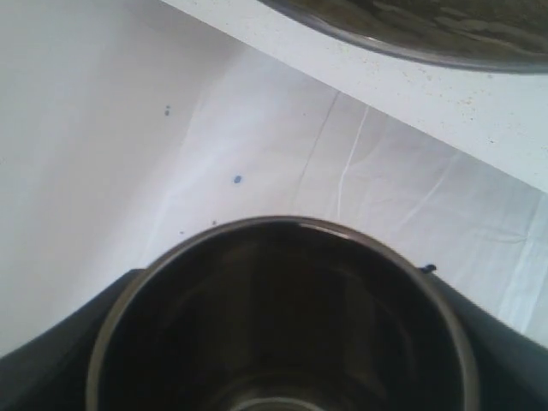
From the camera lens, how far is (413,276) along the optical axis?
10.5 cm

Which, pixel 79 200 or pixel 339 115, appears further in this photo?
pixel 339 115

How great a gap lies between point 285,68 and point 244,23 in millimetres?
134

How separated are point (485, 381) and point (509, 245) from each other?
26.45 inches

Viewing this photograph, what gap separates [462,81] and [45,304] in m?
0.456

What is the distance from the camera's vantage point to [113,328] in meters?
0.090

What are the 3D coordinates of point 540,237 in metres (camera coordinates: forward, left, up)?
(0.678, -0.426, -0.081)

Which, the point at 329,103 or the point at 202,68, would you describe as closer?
the point at 202,68

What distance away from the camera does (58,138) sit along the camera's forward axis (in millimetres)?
444

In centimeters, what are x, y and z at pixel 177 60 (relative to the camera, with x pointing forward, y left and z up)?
(47.5, 10.7, 14.2)

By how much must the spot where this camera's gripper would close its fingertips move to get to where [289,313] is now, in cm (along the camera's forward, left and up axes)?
(0.4, -0.3, -0.5)

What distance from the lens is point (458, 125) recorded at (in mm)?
424

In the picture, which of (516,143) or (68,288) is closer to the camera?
(516,143)

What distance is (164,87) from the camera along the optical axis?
1.552ft

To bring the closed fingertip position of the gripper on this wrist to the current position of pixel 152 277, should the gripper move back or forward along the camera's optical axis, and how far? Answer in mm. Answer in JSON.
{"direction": "back", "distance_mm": 19}

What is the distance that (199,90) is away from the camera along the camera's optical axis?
1.593ft

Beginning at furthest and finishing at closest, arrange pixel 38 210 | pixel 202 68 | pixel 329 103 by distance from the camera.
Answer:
pixel 329 103 > pixel 202 68 > pixel 38 210

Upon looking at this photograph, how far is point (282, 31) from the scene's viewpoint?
0.376 m

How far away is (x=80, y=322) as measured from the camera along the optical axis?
87 millimetres

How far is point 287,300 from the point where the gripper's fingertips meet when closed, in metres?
0.004

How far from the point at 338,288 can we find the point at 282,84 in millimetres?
434

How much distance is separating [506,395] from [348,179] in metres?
0.498

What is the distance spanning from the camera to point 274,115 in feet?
1.707

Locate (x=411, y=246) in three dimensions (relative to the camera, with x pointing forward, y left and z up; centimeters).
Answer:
(60.1, -19.7, -8.4)

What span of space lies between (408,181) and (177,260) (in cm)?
53.3

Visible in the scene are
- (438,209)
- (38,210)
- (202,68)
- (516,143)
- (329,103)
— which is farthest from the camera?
(438,209)

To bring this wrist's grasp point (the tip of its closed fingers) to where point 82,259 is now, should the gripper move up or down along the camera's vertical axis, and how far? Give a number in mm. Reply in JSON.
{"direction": "down", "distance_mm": 46}
